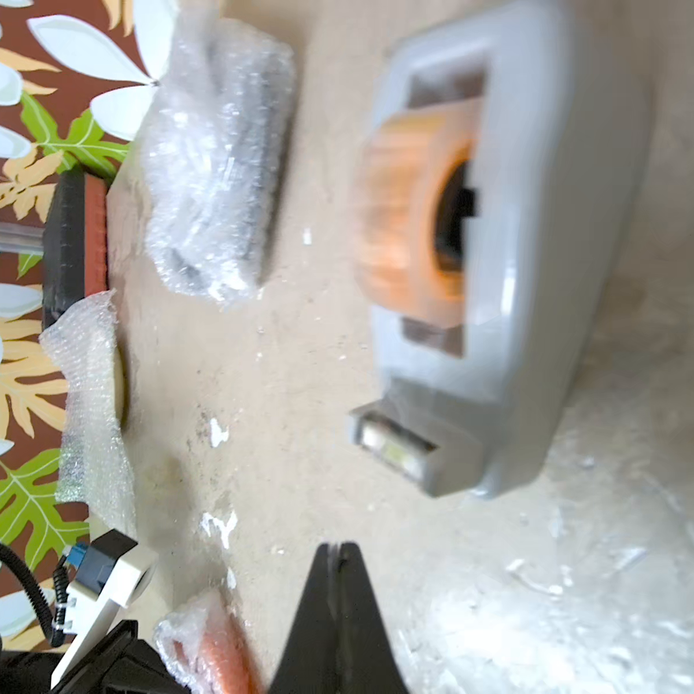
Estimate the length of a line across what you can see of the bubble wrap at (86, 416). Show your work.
Physical size ~ 32.2 cm
Edges: (75, 303), (97, 515)
Size in pixels = sqrt((97 - 75)**2 + (515 - 303)**2) = 213 px
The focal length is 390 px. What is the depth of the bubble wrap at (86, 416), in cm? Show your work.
Depth = focal length * physical size / size in pixels = 390 * 32.2 / 213 = 59.0 cm
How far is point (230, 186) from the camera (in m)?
0.216
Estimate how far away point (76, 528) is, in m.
0.732
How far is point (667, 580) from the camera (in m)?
0.100
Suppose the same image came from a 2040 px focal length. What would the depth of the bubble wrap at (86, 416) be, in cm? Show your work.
Depth = focal length * physical size / size in pixels = 2040 * 32.2 / 213 = 308.4 cm
